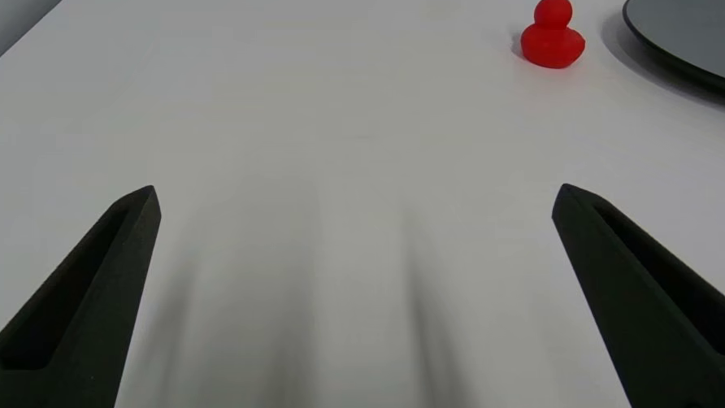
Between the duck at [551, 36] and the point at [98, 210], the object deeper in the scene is the duck at [551, 36].
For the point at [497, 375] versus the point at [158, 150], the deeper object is the point at [158, 150].
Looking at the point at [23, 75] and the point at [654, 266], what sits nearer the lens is the point at [654, 266].
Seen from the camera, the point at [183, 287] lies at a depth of 22.6 centimetres.
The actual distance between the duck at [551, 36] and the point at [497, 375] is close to 28.4 centimetres.
